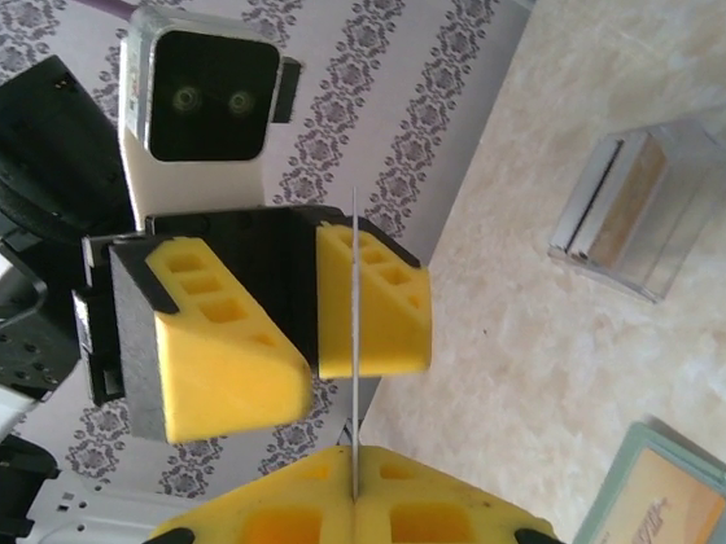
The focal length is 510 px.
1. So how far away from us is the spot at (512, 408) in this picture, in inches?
Depth: 17.5 inches.
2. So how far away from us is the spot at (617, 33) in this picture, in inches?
Depth: 20.4 inches.
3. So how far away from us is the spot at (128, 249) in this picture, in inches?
Depth: 5.6 inches.
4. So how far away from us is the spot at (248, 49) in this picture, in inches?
Depth: 6.3 inches.
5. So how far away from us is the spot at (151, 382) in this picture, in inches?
Depth: 5.0 inches.
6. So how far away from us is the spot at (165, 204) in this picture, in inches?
Depth: 7.0 inches.
